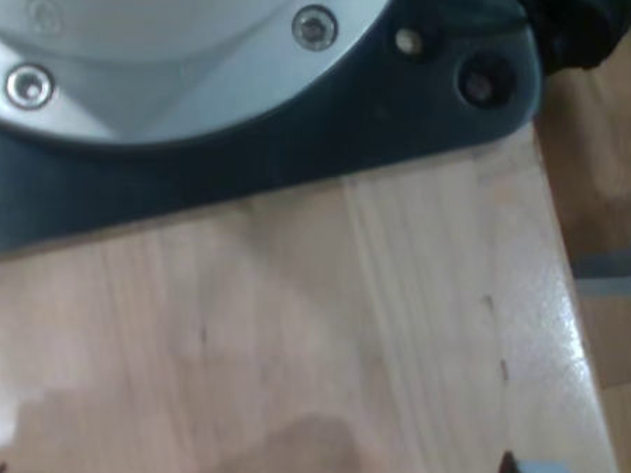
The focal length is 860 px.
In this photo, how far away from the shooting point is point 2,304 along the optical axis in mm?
168

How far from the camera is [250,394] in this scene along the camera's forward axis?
17.4 cm

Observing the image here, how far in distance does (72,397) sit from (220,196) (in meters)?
0.050

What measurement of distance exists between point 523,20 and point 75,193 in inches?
3.84

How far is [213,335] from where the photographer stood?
17.3cm

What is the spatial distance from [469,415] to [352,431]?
0.025 m

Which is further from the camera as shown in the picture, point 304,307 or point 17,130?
point 304,307

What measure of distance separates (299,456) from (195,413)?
23 mm

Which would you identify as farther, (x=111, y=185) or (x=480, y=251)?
(x=480, y=251)

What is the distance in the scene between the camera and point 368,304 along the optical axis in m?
0.178

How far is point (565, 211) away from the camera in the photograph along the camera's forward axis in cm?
102.4

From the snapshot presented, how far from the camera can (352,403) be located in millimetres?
176

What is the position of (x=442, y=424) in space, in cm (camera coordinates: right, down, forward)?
(2.6, 3.9, 17.9)

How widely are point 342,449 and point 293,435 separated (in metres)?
0.011

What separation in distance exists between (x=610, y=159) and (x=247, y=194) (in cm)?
93.7

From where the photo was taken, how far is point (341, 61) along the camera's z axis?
0.164 meters

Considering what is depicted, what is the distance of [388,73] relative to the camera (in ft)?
0.543

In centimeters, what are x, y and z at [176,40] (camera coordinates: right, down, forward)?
(-1.9, -2.8, 12.0)

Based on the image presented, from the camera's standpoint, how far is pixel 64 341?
0.169 m

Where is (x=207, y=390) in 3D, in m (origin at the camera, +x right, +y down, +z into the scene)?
(-0.022, 0.031, 0.173)
